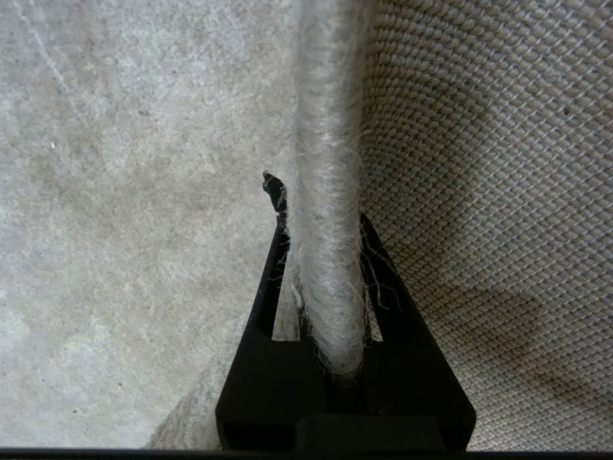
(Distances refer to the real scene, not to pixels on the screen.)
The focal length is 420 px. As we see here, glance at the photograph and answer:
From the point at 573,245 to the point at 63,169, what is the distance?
0.980 ft

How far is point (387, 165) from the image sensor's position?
0.169 meters

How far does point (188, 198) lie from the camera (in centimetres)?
26.5

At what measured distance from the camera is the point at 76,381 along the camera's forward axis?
0.407m

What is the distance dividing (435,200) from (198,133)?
0.143 meters

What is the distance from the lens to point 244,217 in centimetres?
26.0

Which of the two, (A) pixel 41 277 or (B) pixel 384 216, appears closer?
(B) pixel 384 216

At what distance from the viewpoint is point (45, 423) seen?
0.470 meters

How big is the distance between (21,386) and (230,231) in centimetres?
36.6

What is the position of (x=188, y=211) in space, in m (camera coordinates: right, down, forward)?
(-0.079, -0.012, 0.269)

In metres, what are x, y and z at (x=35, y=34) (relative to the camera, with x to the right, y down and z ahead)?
(-0.162, -0.117, 0.239)

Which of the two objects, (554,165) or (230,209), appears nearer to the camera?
(554,165)

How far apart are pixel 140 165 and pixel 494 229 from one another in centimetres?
20.8

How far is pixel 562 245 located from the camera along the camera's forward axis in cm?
15.7

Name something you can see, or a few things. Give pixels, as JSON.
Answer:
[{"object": "woven mesh backing", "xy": [517, 191]}]

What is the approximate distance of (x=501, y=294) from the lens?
0.554 ft

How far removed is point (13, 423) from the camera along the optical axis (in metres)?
0.496
